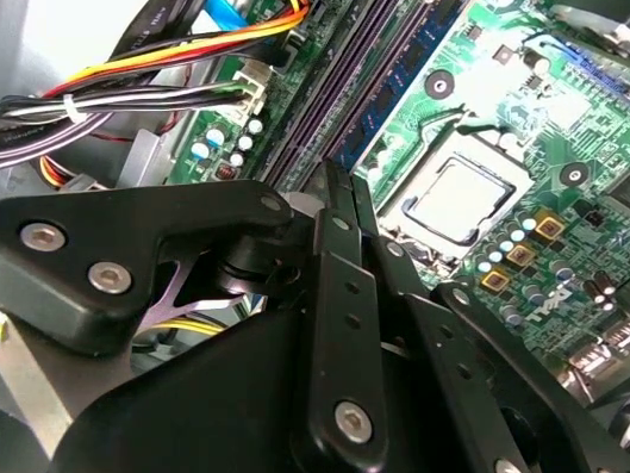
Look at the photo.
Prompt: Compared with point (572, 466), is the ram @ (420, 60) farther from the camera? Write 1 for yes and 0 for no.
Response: 1

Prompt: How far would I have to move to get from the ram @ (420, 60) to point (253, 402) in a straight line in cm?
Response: 16 centimetres

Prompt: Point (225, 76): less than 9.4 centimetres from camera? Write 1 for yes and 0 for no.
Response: 0

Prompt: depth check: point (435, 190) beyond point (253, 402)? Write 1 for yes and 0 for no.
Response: 1

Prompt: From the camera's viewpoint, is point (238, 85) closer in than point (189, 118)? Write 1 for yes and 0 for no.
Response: 1

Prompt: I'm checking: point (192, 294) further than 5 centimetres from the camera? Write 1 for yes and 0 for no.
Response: 1

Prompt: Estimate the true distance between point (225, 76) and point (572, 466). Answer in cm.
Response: 17 centimetres

